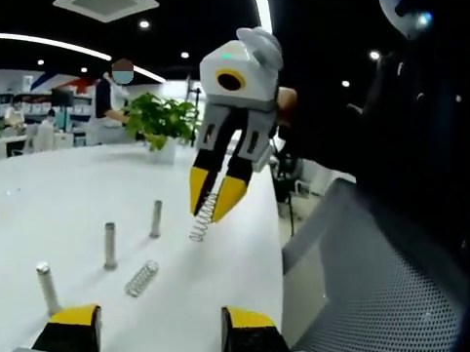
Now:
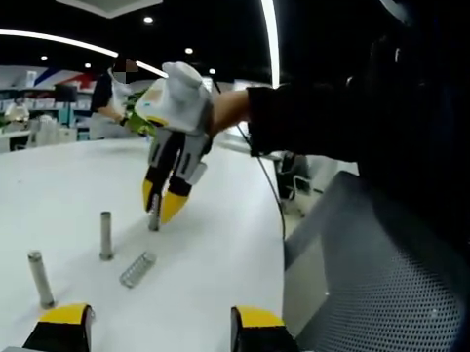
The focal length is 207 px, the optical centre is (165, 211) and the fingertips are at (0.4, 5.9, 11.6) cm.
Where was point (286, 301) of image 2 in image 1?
[285, 306]
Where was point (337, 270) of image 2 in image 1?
[336, 274]
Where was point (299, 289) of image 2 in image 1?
[298, 293]
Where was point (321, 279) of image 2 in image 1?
[319, 283]
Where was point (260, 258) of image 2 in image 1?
[259, 263]
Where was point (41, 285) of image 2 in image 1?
[49, 297]
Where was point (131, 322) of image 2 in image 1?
[134, 330]
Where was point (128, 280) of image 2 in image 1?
[132, 289]
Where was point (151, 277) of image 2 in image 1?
[154, 286]
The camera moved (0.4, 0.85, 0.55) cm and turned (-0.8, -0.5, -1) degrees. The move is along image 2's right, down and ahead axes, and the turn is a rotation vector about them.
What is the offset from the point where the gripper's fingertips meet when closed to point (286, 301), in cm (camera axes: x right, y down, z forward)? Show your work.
In image 1: (285, 306)
Lens distortion: too large to triangulate
Estimated depth ≈ 22.1 cm
Right of the camera ≈ 16.0 cm
Down from the camera ≈ 12.0 cm
Offset = (right, down, depth) − fingertips = (16.0, 12.0, 22.1) − (0.4, 5.9, 11.6) = (15.6, 6.1, 10.5) cm
Would the fingertips close on that exact spot? no
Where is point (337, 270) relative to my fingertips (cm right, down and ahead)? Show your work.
In image 1: (336, 274)
Lens distortion: too large to triangulate
Estimated depth ≈ 17.0 cm
Right of the camera ≈ 20.0 cm
Down from the camera ≈ 6.9 cm
Offset = (right, down, depth) − fingertips = (20.0, 6.9, 17.0) − (0.4, 5.9, 11.6) = (19.6, 1.0, 5.4) cm
Would the fingertips close on that exact spot? no
